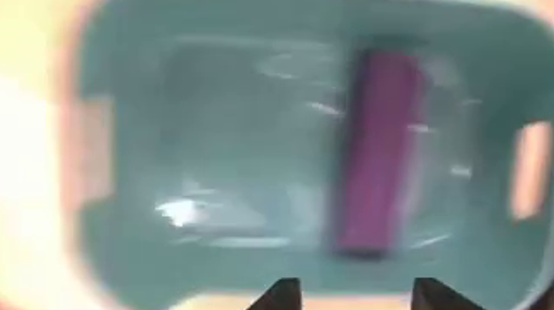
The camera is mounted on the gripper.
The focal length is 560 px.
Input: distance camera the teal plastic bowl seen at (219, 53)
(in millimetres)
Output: 208 millimetres
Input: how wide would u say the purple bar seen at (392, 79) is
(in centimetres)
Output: 2.3 centimetres
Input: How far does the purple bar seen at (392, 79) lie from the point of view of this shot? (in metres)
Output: 0.207 metres
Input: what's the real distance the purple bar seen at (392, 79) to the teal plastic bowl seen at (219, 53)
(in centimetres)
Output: 6.6 centimetres
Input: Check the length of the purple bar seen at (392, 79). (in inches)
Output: 3.0 inches
